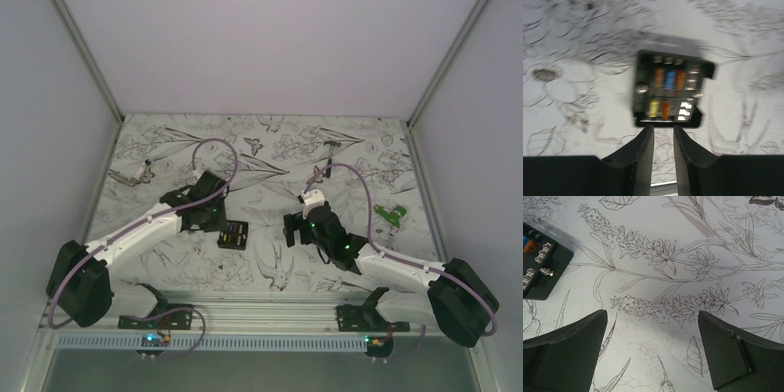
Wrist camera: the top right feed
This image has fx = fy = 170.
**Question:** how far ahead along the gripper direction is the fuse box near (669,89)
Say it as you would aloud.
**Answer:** Six centimetres.

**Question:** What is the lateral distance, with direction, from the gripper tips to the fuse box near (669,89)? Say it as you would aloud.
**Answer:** Right: one centimetre.

